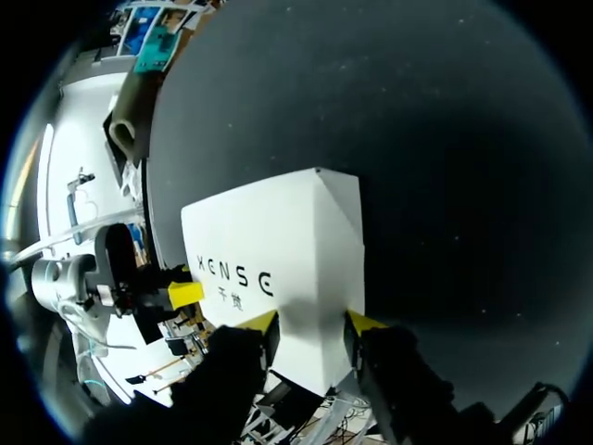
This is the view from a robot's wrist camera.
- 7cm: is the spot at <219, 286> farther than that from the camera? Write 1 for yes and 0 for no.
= 1
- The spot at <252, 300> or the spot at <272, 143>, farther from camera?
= spot at <272, 143>
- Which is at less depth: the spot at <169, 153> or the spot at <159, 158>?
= spot at <169, 153>
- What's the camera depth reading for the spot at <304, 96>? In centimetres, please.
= 12
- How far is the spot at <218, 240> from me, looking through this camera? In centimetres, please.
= 14
